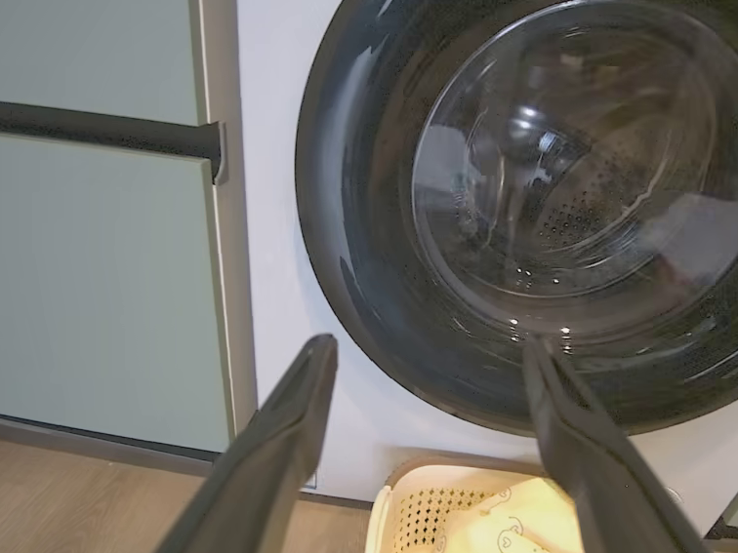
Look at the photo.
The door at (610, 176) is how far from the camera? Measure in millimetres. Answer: approx. 403 millimetres
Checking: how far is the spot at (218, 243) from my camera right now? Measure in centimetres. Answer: approx. 49.8 centimetres
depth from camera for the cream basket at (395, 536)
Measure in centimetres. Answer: approx. 53.7 centimetres
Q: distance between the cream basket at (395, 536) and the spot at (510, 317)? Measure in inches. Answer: approx. 11.1 inches
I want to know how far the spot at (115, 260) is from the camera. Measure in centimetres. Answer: approx. 52.5 centimetres
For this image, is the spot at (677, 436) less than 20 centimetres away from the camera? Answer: no
